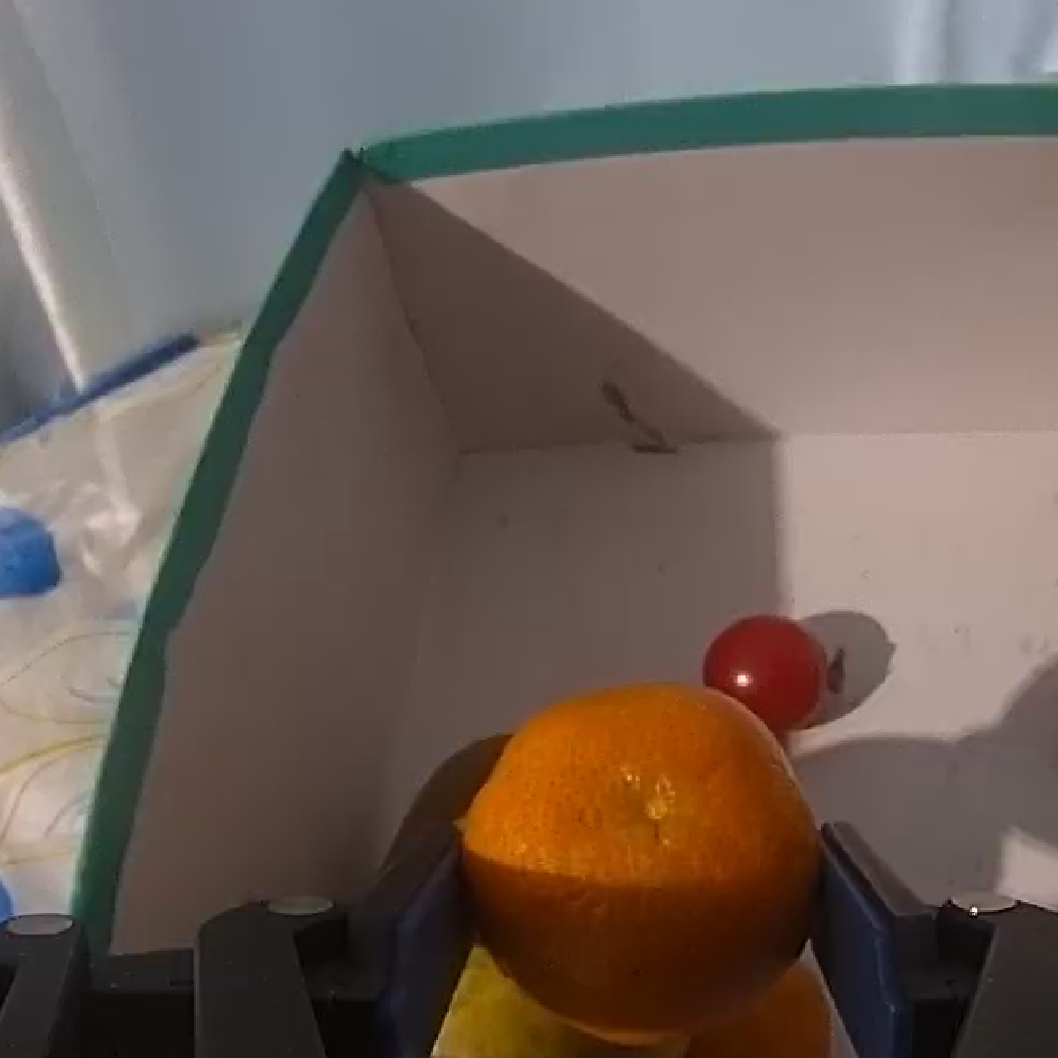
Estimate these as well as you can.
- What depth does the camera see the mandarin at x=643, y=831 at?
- approx. 12.4 cm
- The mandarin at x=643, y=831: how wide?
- approx. 3.9 cm
